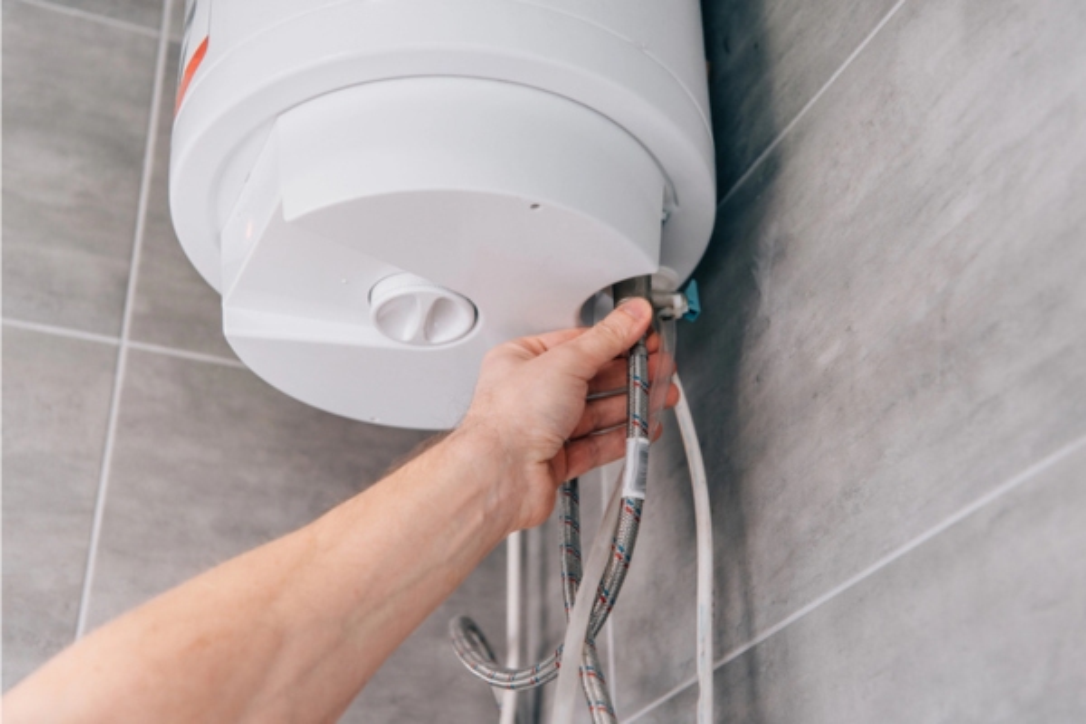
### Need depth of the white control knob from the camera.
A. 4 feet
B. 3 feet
A

